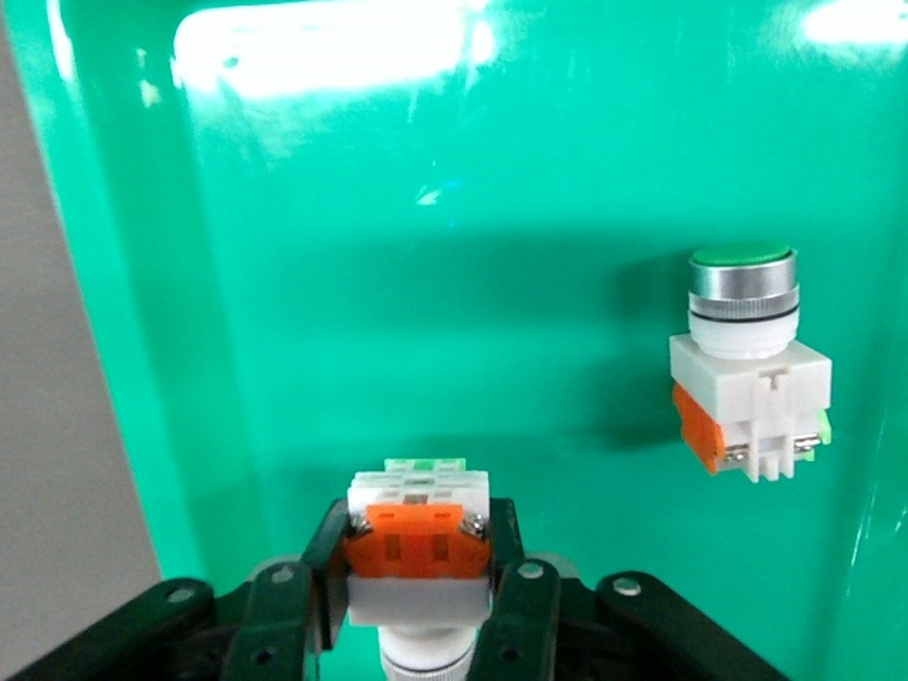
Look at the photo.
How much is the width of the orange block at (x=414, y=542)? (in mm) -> About 19 mm.
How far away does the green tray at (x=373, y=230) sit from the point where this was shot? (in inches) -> About 6.6 in.
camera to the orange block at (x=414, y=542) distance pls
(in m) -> About 0.138 m.
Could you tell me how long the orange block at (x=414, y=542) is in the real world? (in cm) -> About 3.6 cm.
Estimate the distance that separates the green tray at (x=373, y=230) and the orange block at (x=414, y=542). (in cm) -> About 9.1 cm.
